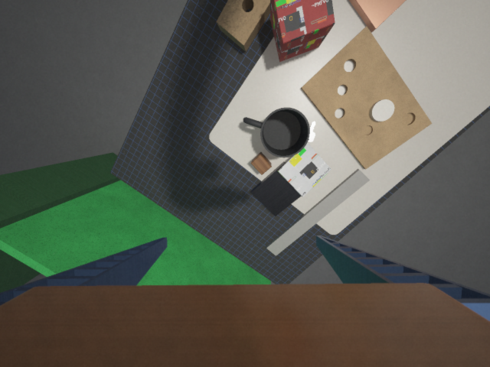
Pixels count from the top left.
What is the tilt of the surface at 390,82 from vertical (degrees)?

90

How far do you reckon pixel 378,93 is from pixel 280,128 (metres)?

0.178

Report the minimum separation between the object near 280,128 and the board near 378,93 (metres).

0.035

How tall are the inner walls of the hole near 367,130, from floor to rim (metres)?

0.004

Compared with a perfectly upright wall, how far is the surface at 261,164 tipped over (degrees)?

89

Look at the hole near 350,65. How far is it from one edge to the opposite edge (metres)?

0.020

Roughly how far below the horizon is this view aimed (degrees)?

70

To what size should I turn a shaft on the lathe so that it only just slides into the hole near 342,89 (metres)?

0.017

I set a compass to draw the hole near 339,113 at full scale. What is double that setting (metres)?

0.018

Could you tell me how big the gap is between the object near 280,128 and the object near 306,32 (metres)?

0.082

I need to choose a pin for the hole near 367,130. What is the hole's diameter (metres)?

0.018

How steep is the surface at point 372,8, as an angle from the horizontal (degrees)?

0

